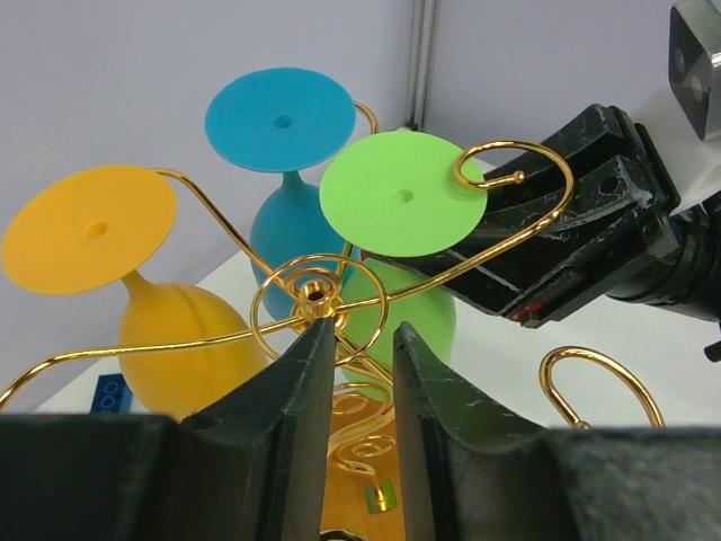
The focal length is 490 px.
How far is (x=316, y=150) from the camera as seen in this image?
0.779 feet

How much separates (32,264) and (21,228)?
0.074 feet

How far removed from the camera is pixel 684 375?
1.769 ft

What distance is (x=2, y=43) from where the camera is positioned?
0.36 m

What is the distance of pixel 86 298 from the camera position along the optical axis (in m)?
0.52

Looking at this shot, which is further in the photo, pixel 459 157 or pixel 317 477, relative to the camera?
pixel 459 157

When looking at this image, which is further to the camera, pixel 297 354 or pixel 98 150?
pixel 98 150

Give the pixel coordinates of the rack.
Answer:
(316, 295)

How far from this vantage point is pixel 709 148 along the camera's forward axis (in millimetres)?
188

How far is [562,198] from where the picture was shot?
0.20m

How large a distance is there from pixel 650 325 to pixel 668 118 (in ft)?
1.50

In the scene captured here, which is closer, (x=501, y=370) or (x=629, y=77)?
(x=501, y=370)

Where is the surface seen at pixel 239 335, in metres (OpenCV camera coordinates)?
(-0.066, 0.035, 0.265)

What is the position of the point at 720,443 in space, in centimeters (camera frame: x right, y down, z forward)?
(2.4, 1.2, 3.2)

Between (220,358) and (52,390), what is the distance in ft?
1.24

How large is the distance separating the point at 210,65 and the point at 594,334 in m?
0.53

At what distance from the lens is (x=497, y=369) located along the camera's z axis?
54.5 centimetres

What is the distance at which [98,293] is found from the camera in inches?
21.09
